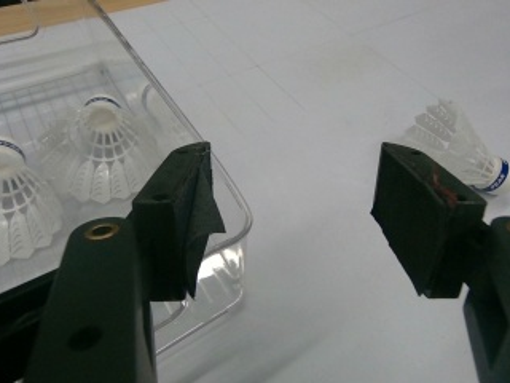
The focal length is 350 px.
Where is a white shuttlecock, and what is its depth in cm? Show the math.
Location: (99, 147)
Edge pixels: (61, 192), (134, 118)
Apparent size = sqrt((134 - 61)**2 + (192 - 118)**2) = 104 px
Physical size ~ 6.8 cm
Distance from the camera = focal length * physical size / apparent size = 350 * 6.8 / 104 = 22.9 cm
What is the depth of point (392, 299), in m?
0.197
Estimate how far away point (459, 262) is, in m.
0.082
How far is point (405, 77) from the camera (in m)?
0.332
